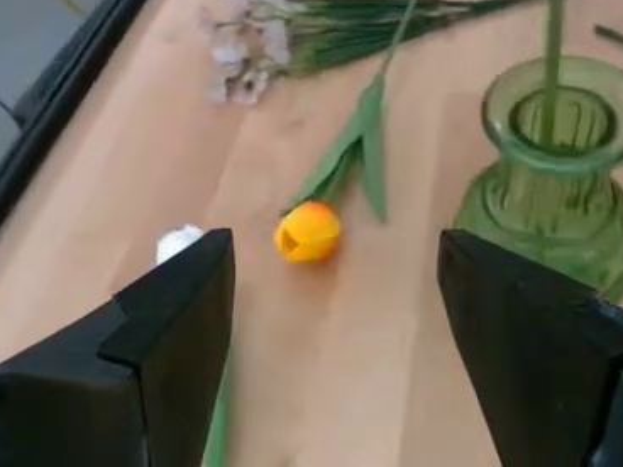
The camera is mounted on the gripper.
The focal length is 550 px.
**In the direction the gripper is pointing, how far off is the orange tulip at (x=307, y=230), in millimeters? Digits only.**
164

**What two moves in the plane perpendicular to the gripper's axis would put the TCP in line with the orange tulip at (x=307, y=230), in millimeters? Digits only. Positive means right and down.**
[-1, 75]

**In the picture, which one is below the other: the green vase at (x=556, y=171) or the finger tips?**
the finger tips

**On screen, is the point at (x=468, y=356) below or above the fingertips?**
below

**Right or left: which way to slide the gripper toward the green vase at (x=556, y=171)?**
right

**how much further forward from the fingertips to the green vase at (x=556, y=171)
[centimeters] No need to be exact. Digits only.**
6

